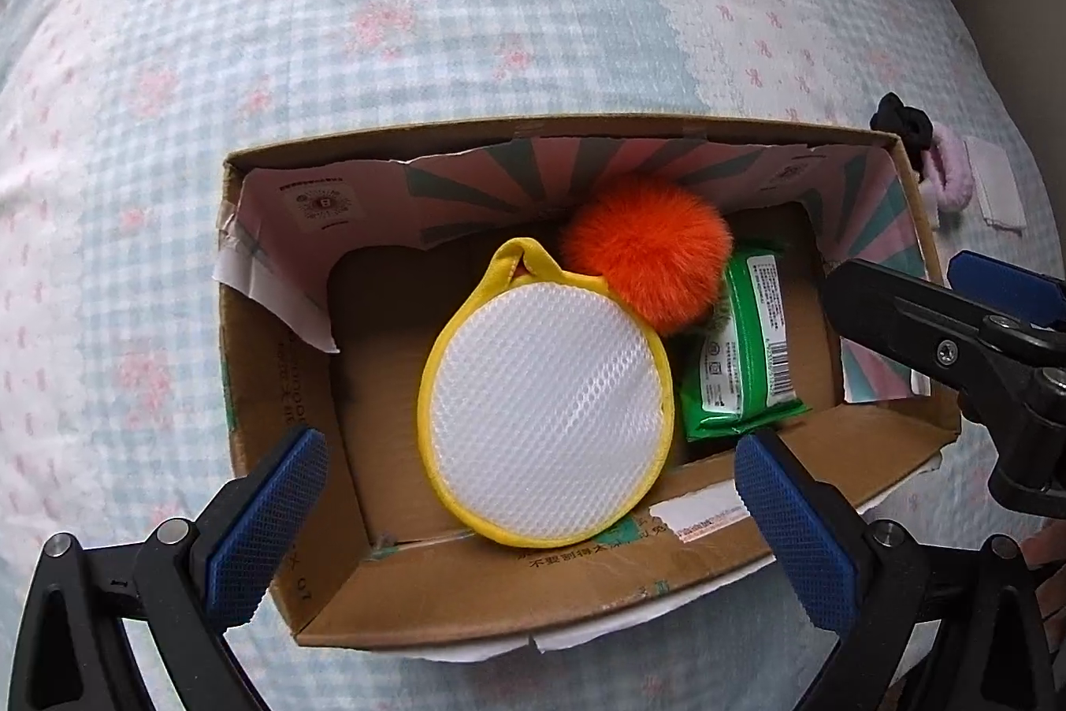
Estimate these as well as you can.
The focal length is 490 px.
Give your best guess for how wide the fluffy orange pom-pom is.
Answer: around 6.6 centimetres
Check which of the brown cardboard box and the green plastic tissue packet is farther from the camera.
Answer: the green plastic tissue packet
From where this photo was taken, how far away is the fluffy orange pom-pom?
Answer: around 18.9 centimetres
